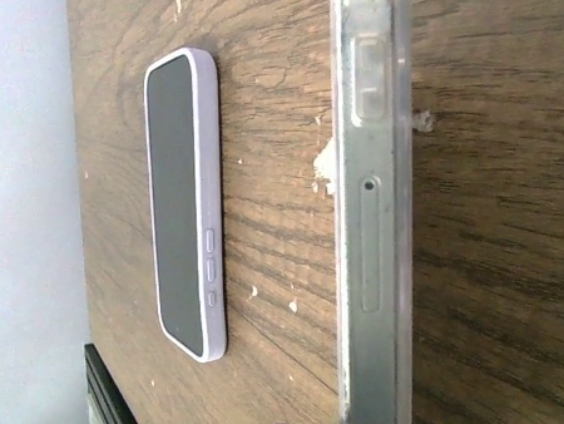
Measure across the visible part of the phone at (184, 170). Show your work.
Physical span ~ 15.1 cm
Endpoints: (179, 49), (193, 357)
Apparent span = sqrt((193 - 179)**2 + (357 - 49)**2) = 308 px
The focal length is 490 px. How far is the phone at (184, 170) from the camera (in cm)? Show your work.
Distance = focal length * physical span / apparent span = 490 * 15.1 / 308 = 24.0 cm
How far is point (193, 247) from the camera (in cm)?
23.7
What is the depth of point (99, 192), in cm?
46.7
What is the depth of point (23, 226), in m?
0.589
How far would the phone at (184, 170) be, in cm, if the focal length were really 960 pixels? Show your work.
Distance = focal length * physical span / apparent span = 960 * 15.1 / 308 = 47.1 cm
